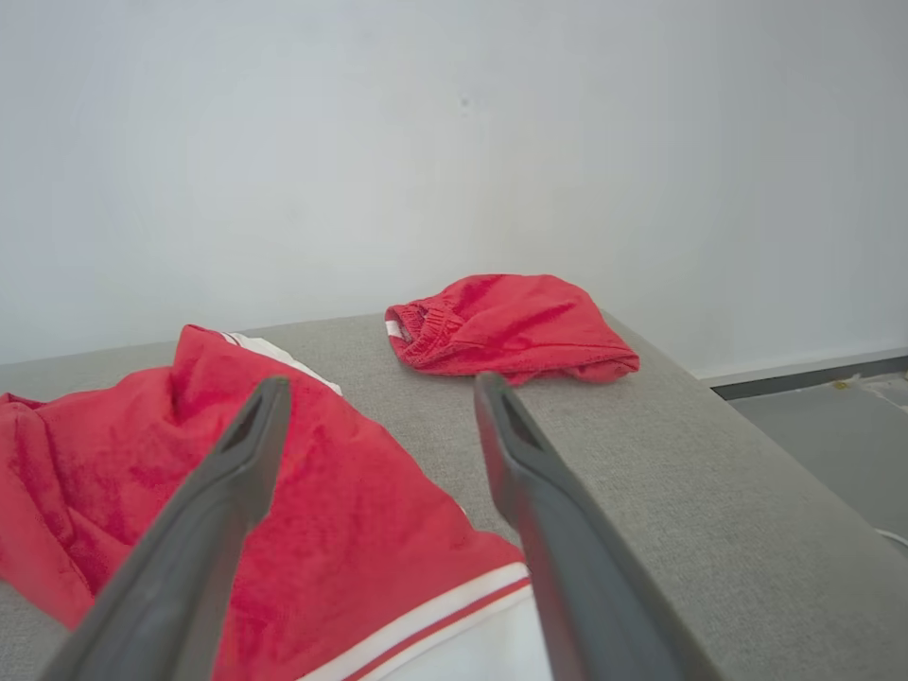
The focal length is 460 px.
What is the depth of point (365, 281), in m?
0.667
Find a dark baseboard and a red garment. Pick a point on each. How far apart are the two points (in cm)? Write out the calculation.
Dark baseboard: pixel (781, 384), depth ≈ 85.8 cm
Red garment: pixel (516, 324), depth ≈ 37.5 cm
Gap across the image ≈ 63.3 cm
Depth gap = 85.8 − 37.5 = 48.3 cm
Distance = √(gap across the image² + depth gap²) = √(63.3² + 48.3²) = 79.6 cm
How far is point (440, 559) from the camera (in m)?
0.217
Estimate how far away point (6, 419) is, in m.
0.270
